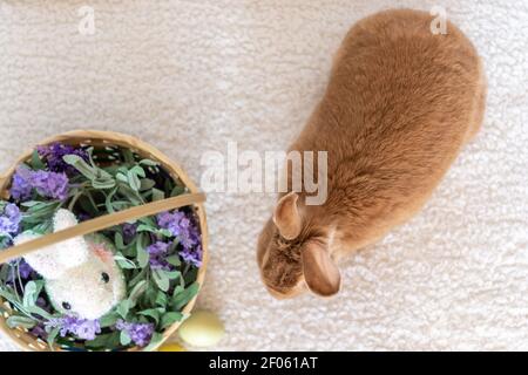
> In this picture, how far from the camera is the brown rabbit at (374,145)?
88.5 cm
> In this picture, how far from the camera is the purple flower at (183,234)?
93.6 cm
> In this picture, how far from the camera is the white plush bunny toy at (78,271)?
88.7 cm
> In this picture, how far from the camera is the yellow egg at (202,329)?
103.4 cm
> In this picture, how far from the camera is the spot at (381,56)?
90.9 cm
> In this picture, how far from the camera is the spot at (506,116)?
110.4 cm
